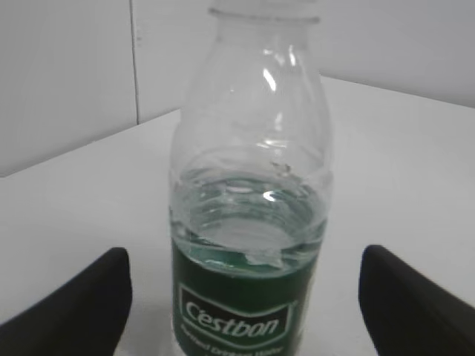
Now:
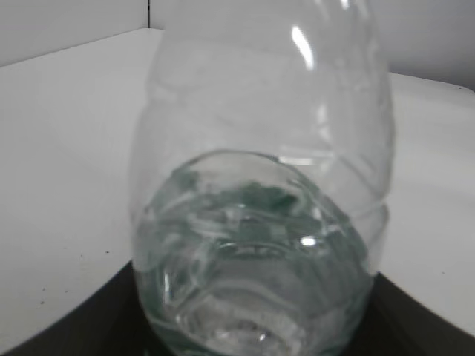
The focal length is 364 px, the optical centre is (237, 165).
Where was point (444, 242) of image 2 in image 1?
out of view
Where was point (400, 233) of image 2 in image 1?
out of view
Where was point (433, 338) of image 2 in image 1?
on the gripper
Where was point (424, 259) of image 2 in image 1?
out of view
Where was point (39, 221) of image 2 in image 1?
hidden
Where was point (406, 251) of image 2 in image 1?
out of view
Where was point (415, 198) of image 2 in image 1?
out of view
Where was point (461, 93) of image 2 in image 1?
out of view
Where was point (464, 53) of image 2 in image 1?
out of view
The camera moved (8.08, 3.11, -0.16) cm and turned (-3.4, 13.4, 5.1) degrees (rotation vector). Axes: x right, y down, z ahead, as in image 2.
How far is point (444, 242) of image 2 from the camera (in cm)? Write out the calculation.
Same point in image 1: out of view, so can't triangulate
Depth ≈ 23.6 cm
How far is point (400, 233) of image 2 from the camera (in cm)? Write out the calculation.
Same point in image 1: out of view, so can't triangulate
Depth ≈ 23.9 cm
